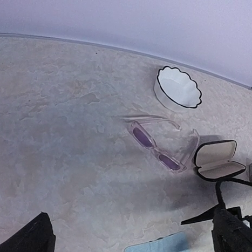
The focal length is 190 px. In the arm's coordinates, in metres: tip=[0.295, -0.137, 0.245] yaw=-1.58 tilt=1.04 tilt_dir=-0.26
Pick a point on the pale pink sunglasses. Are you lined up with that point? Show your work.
Pale pink sunglasses: at (155, 149)
Where the gripper would land, going straight down: (79, 228)
Offset right in the image ~ 0.142 m
Offset up in the image ~ 0.159 m
Image right, in the arm's axes = (cos(yaw), sin(yaw)) = (cos(-1.58), sin(-1.58)) = (-0.009, -1.000)
Image up, in the arm's axes = (-sin(yaw), cos(yaw)) = (1.000, -0.009)
Move = offset right * image right + offset up * image up = 0.142 * (-0.009, -1.000) + 0.159 * (1.000, -0.009) = (0.158, -0.143) m
Target = tip + move = (0.295, -0.137) + (0.158, -0.143) = (0.453, -0.280) m
Length of the move = sqrt(0.158**2 + (-0.143)**2) = 0.213 m
Lined up (within 0.02 m)? 0.213 >= 0.02, so no
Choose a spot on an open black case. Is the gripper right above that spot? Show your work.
Open black case: at (219, 160)
Where the gripper would land, going straight down: (79, 228)
Offset right in the image ~ 0.347 m
Offset up in the image ~ 0.159 m
Image right, in the arm's axes = (cos(yaw), sin(yaw)) = (cos(-1.58), sin(-1.58)) = (-0.009, -1.000)
Image up, in the arm's axes = (-sin(yaw), cos(yaw)) = (1.000, -0.009)
Move = offset right * image right + offset up * image up = 0.347 * (-0.009, -1.000) + 0.159 * (1.000, -0.009) = (0.156, -0.348) m
Target = tip + move = (0.295, -0.137) + (0.156, -0.348) = (0.451, -0.485) m
Length of the move = sqrt(0.156**2 + (-0.348)**2) = 0.381 m
Lined up (within 0.02 m)? 0.381 >= 0.02, so no
